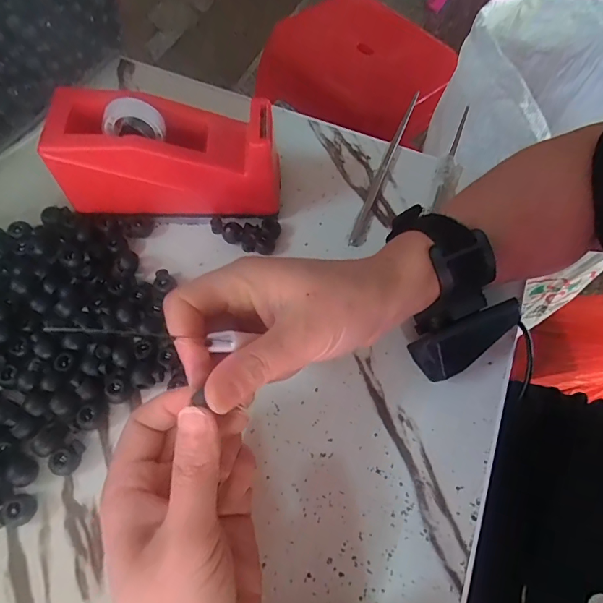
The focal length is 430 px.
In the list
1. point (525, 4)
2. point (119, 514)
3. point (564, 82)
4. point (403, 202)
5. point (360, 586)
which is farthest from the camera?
point (564, 82)

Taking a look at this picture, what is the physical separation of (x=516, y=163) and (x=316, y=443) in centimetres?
23.2

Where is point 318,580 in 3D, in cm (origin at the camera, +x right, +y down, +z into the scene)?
(0.9, 14.9, 22.7)

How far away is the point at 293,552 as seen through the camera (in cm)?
23.3

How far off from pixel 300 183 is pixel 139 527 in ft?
0.856

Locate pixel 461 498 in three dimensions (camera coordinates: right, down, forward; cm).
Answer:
(9.3, 11.5, 24.8)

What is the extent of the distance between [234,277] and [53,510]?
16.8 centimetres

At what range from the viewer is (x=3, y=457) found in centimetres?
23.6

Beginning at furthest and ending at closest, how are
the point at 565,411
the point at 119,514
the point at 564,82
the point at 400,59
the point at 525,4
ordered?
the point at 400,59, the point at 564,82, the point at 525,4, the point at 565,411, the point at 119,514

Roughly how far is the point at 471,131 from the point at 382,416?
427mm

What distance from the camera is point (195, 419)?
0.577ft

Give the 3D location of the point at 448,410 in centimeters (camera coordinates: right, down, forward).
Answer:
(9.3, 6.9, 27.0)

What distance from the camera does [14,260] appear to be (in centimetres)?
28.8

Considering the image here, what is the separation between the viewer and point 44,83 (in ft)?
1.088

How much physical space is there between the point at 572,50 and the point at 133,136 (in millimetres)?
655

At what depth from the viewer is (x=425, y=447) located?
0.259m

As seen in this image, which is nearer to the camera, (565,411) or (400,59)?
(565,411)

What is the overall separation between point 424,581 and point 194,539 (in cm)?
13.9

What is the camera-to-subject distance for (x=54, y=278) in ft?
0.931

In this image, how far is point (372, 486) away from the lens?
248 mm

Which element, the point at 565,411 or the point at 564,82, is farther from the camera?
the point at 564,82

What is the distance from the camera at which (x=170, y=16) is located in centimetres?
144.7

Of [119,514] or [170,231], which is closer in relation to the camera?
[119,514]
